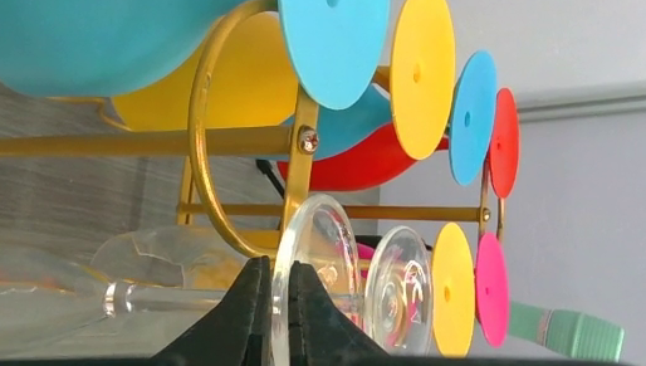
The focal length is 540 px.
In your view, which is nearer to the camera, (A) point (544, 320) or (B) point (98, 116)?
(B) point (98, 116)

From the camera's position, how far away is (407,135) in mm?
235

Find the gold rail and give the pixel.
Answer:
[205,135]

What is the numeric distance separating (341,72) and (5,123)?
0.349m

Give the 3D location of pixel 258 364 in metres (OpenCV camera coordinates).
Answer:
(-0.009, 0.025, 0.074)

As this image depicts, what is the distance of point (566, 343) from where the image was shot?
519 mm

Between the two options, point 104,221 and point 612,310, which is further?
point 612,310

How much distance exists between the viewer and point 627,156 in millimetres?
882

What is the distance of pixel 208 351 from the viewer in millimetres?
79

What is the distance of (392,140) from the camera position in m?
0.406

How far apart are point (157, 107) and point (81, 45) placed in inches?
3.39

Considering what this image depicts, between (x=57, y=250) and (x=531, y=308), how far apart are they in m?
0.450

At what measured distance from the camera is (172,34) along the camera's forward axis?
0.204 metres

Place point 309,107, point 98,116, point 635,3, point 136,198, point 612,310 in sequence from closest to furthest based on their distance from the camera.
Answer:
1. point 309,107
2. point 98,116
3. point 136,198
4. point 635,3
5. point 612,310

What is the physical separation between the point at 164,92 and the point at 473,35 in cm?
54.5

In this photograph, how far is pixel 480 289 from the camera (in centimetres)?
34.4

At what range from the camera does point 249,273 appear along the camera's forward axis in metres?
0.124

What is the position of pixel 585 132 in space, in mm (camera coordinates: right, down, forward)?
(426, -81, 919)
